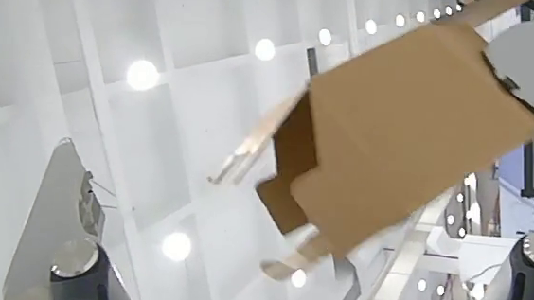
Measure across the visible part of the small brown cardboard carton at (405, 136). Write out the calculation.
True span ≈ 7.5 cm
Edge pixels: (358, 56), (440, 193)
Apparent span = sqrt((440 - 358)^2 + (193 - 56)^2) = 160 px
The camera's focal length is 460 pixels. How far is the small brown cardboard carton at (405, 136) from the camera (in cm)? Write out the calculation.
Distance from the camera = focal length * true span / apparent span = 460 * 7.5 / 160 = 21.6 cm
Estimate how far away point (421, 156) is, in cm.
19.6
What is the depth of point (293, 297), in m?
4.816
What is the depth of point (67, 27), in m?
3.185
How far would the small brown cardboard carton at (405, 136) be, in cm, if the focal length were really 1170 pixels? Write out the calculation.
Distance from the camera = focal length * true span / apparent span = 1170 * 7.5 / 160 = 54.8 cm
